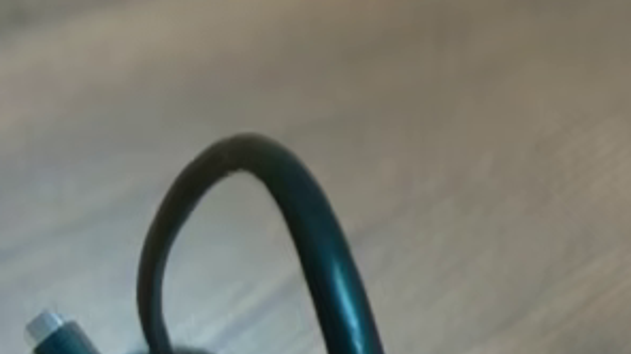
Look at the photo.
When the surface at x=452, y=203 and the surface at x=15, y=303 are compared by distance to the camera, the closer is the surface at x=15, y=303.
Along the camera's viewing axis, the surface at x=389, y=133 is 56 cm out.
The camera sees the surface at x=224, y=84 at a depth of 55 cm.
